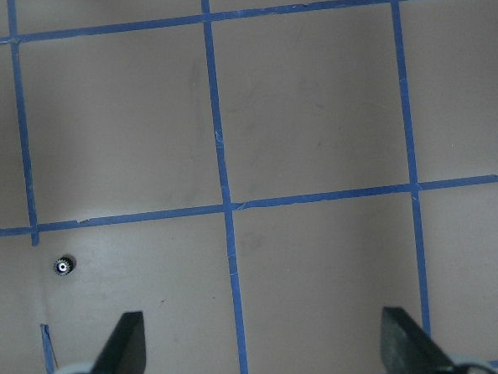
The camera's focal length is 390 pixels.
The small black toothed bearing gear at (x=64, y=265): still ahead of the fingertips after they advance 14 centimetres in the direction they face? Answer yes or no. Yes.
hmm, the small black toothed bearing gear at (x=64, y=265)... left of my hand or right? left
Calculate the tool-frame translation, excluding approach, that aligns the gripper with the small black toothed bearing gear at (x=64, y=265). Left: 22.2 centimetres and down: 8.8 centimetres.
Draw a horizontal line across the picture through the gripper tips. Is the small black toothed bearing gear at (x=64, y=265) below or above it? Above.
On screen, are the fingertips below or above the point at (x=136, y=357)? Above.
